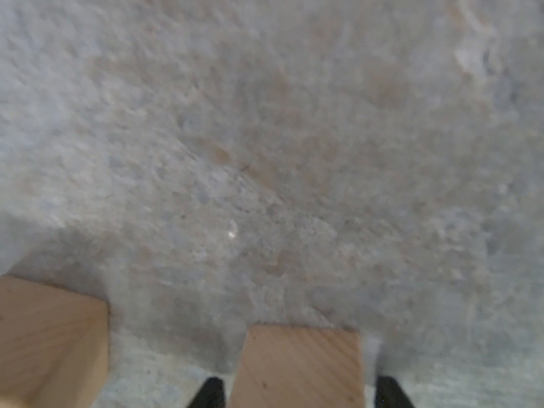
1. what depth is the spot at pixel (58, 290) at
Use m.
0.100 meters.
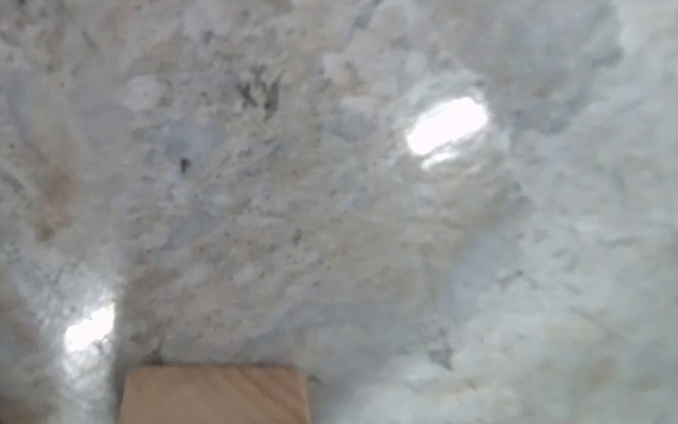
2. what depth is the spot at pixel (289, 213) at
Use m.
0.083 meters.
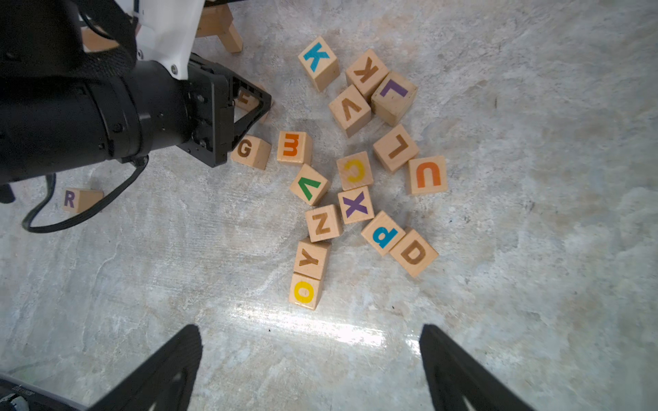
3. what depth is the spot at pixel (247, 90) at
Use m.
0.203 meters.
